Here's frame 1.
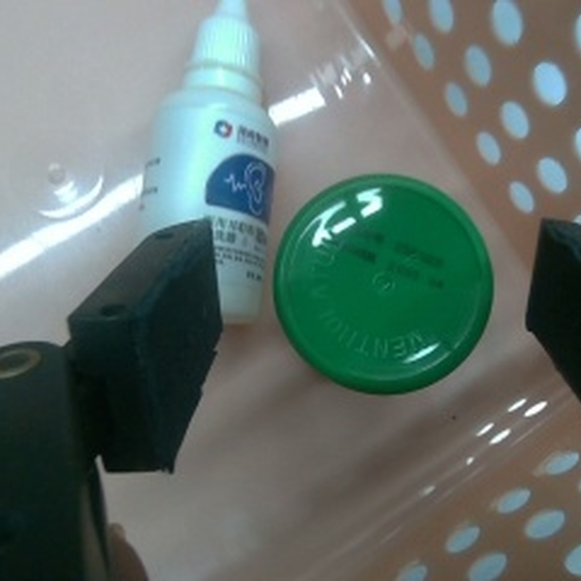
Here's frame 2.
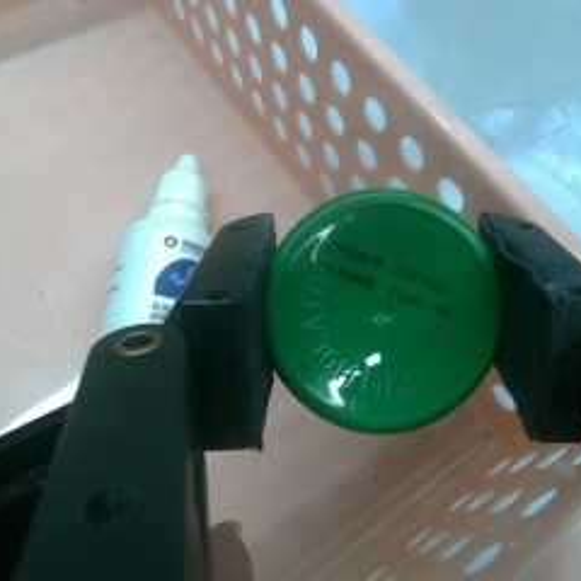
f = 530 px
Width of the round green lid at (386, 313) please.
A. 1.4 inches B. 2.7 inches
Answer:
A. 1.4 inches
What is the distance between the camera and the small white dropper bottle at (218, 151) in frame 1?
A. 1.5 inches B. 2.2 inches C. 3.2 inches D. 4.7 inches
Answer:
D. 4.7 inches
